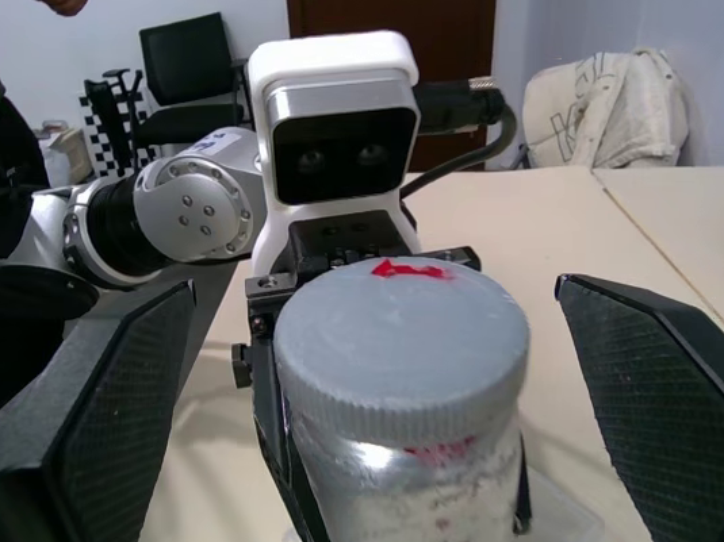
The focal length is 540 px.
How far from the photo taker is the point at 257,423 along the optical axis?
0.467 feet

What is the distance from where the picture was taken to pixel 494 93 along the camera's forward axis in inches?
6.88

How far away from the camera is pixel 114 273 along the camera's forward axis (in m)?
0.295

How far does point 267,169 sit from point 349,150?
2.7 centimetres

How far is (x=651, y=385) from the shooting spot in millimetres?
77

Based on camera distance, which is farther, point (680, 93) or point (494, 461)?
point (680, 93)

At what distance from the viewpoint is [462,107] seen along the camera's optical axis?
174 millimetres

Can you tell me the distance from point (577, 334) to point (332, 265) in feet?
0.282

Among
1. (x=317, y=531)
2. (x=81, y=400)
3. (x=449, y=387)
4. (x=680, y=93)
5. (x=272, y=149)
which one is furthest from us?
(x=680, y=93)

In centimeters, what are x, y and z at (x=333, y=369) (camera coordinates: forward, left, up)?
(9.3, 0.5, -1.7)

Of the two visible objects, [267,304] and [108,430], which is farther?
[267,304]

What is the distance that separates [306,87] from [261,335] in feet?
0.254

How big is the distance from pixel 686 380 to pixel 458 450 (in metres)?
0.038

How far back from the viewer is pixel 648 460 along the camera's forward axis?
78mm

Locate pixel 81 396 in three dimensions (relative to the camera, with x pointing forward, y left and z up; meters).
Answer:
(0.061, 0.033, -0.015)

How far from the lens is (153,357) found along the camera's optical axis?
0.262 feet

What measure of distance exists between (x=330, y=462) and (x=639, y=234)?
549mm

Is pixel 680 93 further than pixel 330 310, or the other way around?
pixel 680 93

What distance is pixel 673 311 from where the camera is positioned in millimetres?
78

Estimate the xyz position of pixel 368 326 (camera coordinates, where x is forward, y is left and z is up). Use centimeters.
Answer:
(10.1, -0.1, -1.0)

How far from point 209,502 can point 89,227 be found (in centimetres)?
17.1

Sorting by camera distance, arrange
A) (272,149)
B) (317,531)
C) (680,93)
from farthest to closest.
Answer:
(680,93)
(272,149)
(317,531)

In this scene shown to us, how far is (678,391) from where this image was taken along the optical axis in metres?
0.071
